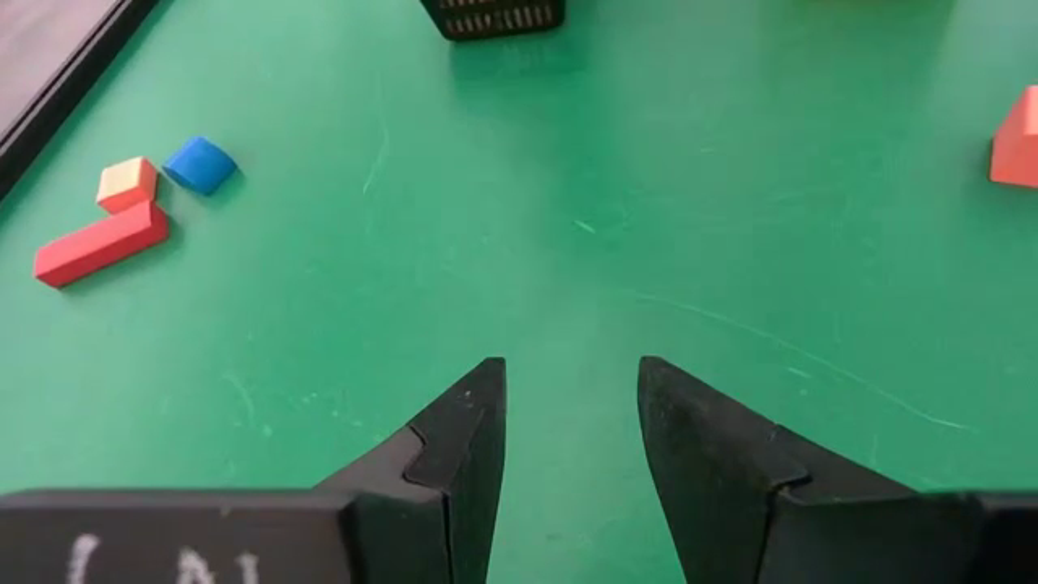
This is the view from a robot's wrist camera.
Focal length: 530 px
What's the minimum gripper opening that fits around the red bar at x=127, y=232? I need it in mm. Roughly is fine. 28 millimetres
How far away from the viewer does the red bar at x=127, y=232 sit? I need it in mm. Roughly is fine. 316 millimetres
